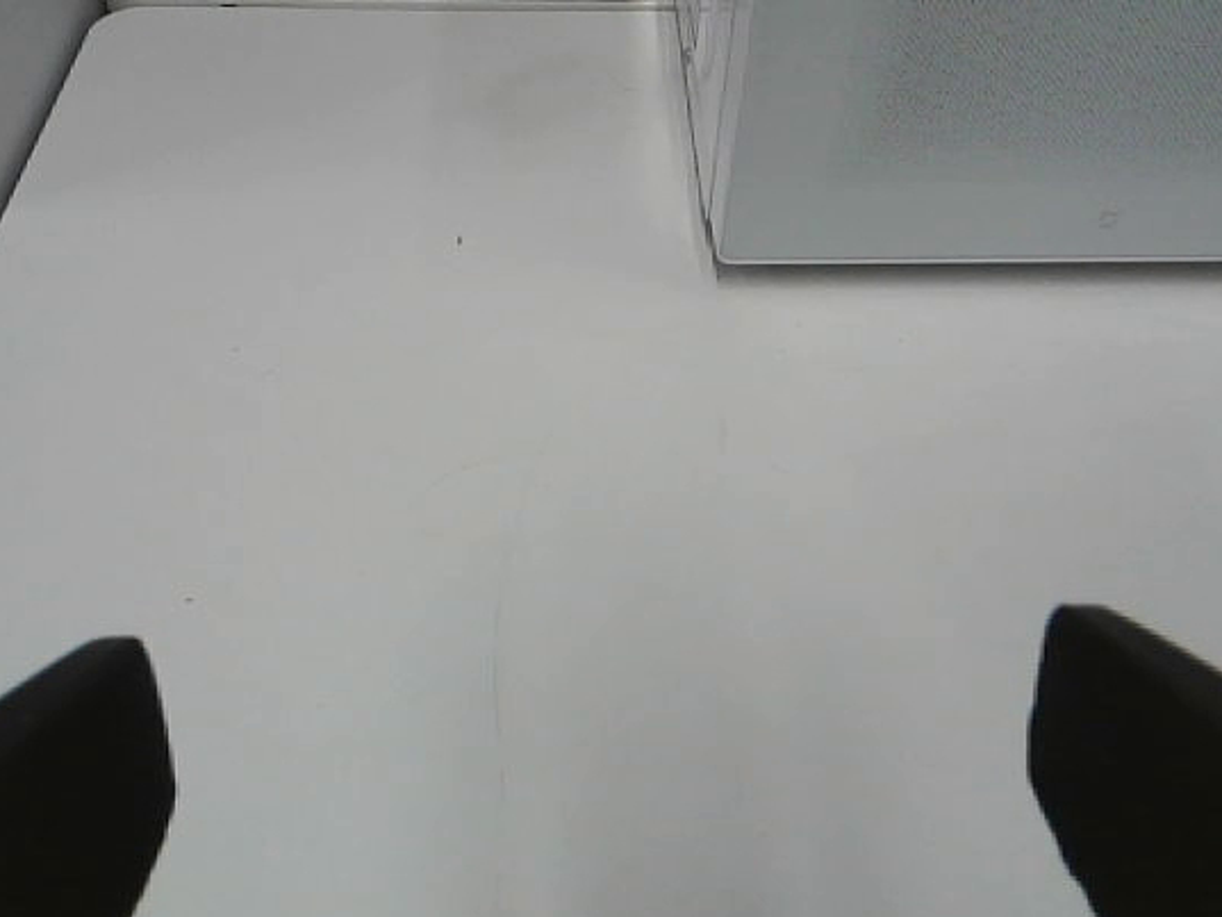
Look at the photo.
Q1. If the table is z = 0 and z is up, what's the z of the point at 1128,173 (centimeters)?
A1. 6.8

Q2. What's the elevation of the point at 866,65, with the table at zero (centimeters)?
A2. 12.5

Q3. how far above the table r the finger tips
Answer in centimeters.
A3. 25.5

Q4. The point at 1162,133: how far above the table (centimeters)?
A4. 8.9

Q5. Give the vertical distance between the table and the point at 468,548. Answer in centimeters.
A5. 0.0

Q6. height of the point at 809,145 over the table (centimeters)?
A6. 8.7

